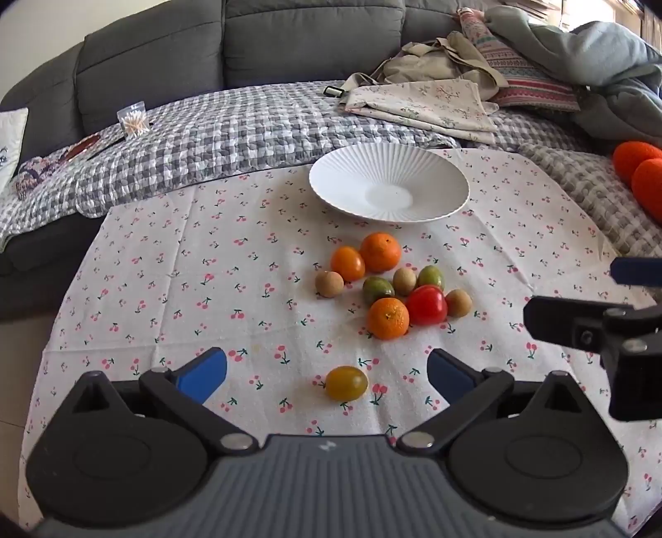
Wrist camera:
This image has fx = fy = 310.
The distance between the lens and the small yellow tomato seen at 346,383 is 225 mm.
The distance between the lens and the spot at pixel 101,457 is 44 mm.
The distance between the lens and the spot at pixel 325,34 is 723 mm.
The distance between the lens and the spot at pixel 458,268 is 319 mm.
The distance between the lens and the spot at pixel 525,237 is 352 mm.
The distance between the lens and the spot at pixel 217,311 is 303 mm.
